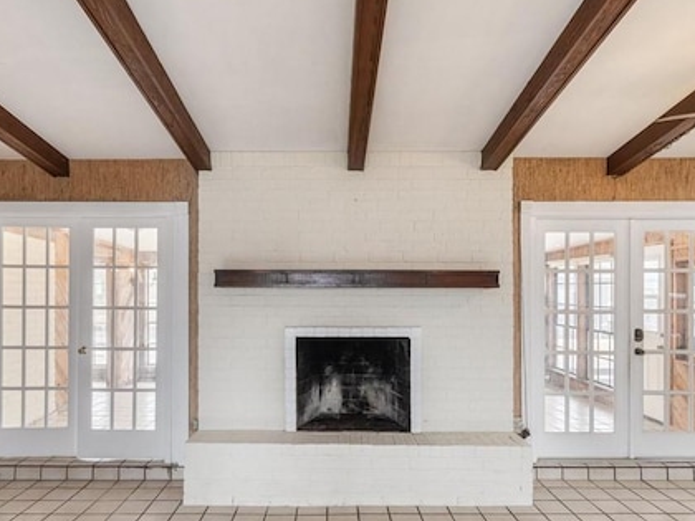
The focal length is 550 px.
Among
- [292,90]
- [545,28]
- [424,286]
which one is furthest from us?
[424,286]

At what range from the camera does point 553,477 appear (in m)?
4.05

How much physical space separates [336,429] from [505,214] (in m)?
2.00

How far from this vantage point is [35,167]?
4.07 meters

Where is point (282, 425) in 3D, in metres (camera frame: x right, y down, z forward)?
(-0.48, 1.21, 3.95)

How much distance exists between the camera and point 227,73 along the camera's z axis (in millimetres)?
2931

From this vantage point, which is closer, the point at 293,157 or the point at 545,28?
the point at 545,28

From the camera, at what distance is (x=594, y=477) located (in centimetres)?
406

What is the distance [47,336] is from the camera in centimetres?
408

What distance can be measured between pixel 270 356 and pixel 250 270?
0.66 metres

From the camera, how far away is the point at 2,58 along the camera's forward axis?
268cm

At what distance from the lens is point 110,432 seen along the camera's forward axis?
407 centimetres

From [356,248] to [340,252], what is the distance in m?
0.12

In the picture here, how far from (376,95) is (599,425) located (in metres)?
3.03

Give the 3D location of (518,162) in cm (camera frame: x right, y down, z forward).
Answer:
(129, -73, 425)

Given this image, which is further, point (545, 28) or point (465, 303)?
point (465, 303)

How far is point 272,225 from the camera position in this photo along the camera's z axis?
4.06 meters

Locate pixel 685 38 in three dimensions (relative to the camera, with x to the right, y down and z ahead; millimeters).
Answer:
(1597, -1045, 2722)

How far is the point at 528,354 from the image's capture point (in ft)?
13.6

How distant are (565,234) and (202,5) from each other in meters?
3.12

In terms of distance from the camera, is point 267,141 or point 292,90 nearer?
point 292,90

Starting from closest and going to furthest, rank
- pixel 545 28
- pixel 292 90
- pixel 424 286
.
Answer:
pixel 545 28
pixel 292 90
pixel 424 286

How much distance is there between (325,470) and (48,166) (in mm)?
2854
